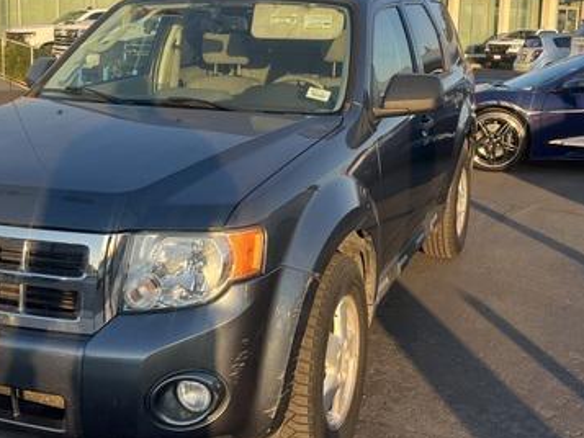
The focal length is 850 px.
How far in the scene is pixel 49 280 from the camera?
102 inches

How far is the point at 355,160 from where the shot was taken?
3.52 m

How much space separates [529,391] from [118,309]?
230cm

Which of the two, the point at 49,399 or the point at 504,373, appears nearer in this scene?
the point at 49,399

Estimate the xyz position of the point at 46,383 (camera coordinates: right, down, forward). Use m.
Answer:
(-0.74, 0.49, 2.57)

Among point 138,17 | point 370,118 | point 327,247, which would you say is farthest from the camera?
point 138,17

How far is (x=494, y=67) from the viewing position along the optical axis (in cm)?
3420

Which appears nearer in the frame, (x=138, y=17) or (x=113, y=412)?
(x=113, y=412)

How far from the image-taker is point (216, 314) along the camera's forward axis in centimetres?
262

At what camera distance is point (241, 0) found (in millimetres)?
4365

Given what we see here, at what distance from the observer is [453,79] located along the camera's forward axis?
227 inches

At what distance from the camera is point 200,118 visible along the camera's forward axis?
11.7ft

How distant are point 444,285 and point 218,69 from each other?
7.77 ft

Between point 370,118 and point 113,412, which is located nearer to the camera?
point 113,412

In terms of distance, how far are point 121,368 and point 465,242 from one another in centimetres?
467

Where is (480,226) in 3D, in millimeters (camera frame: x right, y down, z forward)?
(1621, 59, 7420)

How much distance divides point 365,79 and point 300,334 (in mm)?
1509

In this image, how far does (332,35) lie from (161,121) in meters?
1.08

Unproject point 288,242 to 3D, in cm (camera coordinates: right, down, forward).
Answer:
(-1, 8, 283)

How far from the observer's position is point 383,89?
409 centimetres

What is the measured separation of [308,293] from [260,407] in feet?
1.33

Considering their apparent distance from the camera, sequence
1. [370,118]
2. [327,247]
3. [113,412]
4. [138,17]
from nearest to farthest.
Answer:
[113,412] < [327,247] < [370,118] < [138,17]

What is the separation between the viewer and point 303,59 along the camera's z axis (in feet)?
13.2
